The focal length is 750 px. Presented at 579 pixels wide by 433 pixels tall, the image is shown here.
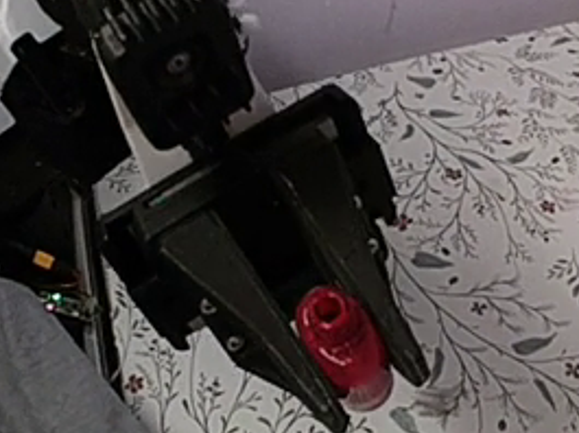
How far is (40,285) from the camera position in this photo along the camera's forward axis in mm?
580

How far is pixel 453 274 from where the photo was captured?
22.34 inches

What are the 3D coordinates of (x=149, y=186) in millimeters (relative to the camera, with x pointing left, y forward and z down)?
(48, 254, -10)

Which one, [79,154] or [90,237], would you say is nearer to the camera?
[79,154]

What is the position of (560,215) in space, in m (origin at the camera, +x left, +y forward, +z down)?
(-0.228, 0.599, 0.000)

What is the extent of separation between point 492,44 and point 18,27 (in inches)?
23.37

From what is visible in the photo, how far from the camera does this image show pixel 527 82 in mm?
743

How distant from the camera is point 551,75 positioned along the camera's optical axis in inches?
29.37

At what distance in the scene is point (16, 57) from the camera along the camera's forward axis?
0.346m

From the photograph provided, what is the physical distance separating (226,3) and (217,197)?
6.9 cm

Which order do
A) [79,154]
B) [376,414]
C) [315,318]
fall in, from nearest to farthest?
1. [315,318]
2. [79,154]
3. [376,414]

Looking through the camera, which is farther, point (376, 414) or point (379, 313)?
point (376, 414)

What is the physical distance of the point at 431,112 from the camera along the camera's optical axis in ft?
2.371

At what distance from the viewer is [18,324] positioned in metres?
0.493

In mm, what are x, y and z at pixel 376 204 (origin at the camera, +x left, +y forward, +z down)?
(-32, 274, -4)

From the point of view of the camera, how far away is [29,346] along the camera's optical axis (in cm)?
48.5

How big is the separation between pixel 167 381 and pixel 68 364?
0.080 m

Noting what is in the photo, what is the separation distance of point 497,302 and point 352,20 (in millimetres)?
411

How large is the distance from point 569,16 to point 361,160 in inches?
30.07

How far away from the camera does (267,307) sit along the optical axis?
0.702 ft

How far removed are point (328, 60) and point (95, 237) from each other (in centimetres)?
36.3

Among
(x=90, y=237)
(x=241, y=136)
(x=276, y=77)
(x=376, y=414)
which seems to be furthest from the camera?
(x=276, y=77)
